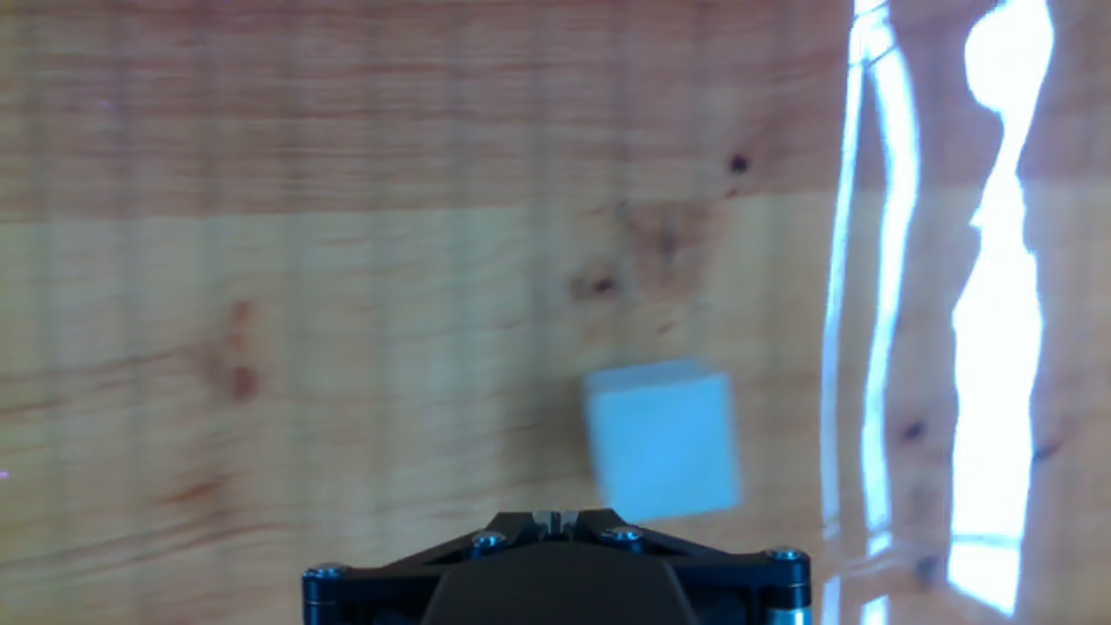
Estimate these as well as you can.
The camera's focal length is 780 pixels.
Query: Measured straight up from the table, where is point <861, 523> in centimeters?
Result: 0.0
